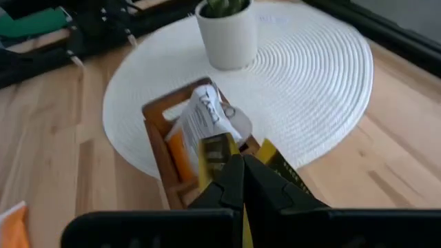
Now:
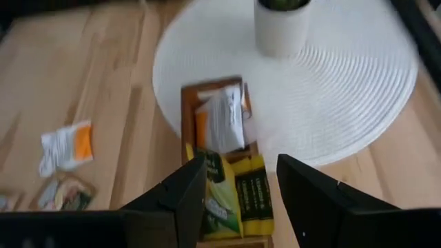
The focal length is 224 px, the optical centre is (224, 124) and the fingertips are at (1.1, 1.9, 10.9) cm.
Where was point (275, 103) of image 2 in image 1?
[252, 109]
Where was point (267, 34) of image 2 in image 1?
[220, 44]
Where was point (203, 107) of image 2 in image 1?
[174, 127]
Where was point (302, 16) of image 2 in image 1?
[249, 15]
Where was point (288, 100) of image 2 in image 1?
[264, 102]
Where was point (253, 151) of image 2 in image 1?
[253, 147]
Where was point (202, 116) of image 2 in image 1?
[176, 137]
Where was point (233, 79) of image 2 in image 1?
[201, 80]
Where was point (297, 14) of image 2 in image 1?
[243, 14]
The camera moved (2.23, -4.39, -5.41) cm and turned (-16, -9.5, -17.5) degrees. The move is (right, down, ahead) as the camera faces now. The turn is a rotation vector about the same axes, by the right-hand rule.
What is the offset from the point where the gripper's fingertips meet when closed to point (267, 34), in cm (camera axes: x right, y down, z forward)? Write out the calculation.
Match in image 1: (220, 44)
Lens distortion: small
Without the rotation = (220, 44) rotated by (16, 9.5, 17.5) degrees = (299, -29)
Shift in y = -29 - 34 = -63 px
Pixels from centre = -29 - 124 = -153 px
Depth = (focal length * move down - pixels from centre * move ahead) / shift = (224 * (-4.39) - (-153) * (-5.41)) / (-63) = (-983.36 - 827.73) / (-63) = -1811.09 / (-63) = 28.7 cm
Right of the camera ~ 5.6 cm
Down from the camera ~ -11.7 cm
Offset = (right, down, depth) - fingertips = (5.6, -11.7, 28.7) - (1.1, 1.9, 10.9) = (4.5, -13.6, 17.8) cm
Between the fingers? no
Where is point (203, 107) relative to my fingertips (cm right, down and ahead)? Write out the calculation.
Match in image 1: (174, 127)
Lens distortion: small
Without the rotation = (174, 127) rotated by (16, 9.5, 17.5) degrees = (221, 54)
Shift in y = 54 - 107 = -53 px
Pixels from centre = 54 - 124 = -70 px
Depth = (focal length * move down - pixels from centre * move ahead) / shift = (224 * (-4.39) - (-70) * (-5.41)) / (-53) = (-983.36 - 378.7) / (-53) = -1362.06 / (-53) = 25.7 cm
Right of the camera = (x - centre x) * depth / focal length = (203 - 224) * 25.7 / 224 = -2.4 cm
Down from the camera = (y - centre y) * depth / focal length = (107 - 124) * 25.7 / 224 = -2.0 cm
Offset = (right, down, depth) - fingertips = (-2.4, -2.0, 25.7) - (1.1, 1.9, 10.9) = (-3.5, -3.9, 14.8) cm
Between the fingers? no
